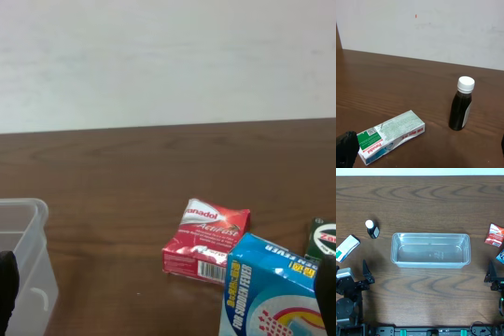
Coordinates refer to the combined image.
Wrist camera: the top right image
The separation between the fingertips and the white cap at (466, 84) measures 19cm.
Depth-wise, along the approach, the white-and-green Panadol box at (390, 135) lies in front of the fingers by 13cm.
Relative to the jaws, the side-to-side position of the white-and-green Panadol box at (390, 135) is 6cm to the left.
